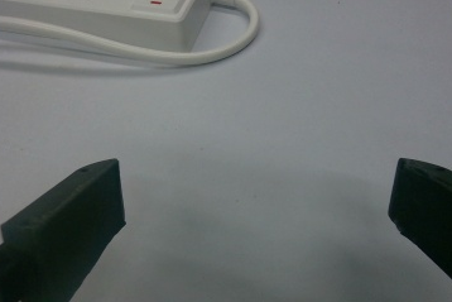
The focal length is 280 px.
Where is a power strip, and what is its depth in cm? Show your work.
Pixel: (139, 28)
Edges: (15, 31), (256, 31)
Size in the image = 256 − 15 = 241 px
Real size ≈ 14.3 cm
Distance = focal length × real size ÷ size in the image = 280 × 14.3 ÷ 241 = 16.6 cm
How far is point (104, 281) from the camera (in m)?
0.103
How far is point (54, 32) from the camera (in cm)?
15.4
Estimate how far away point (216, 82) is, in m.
0.161
